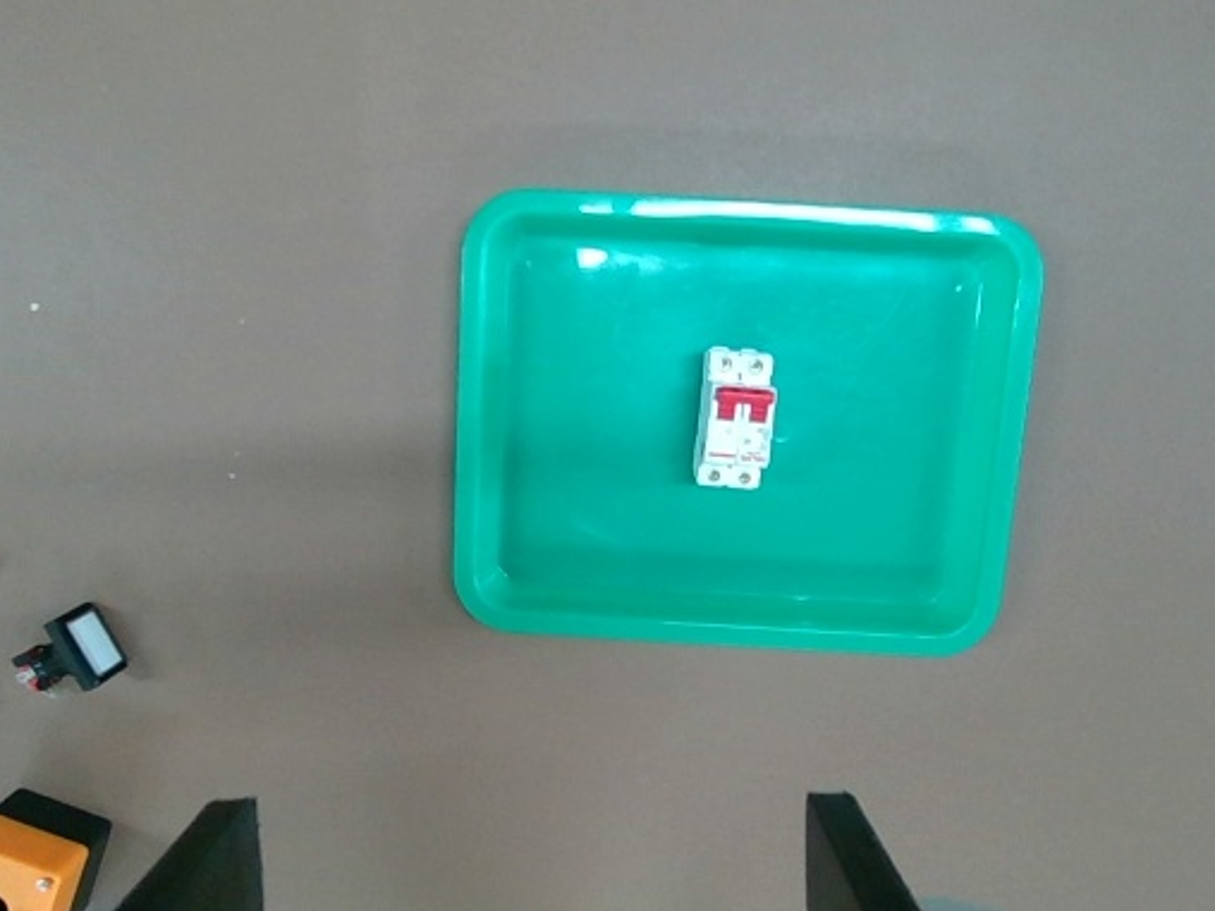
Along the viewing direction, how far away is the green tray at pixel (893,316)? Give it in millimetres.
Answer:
Around 554 millimetres.
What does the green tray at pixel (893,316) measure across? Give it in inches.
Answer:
I'd put it at 13 inches.
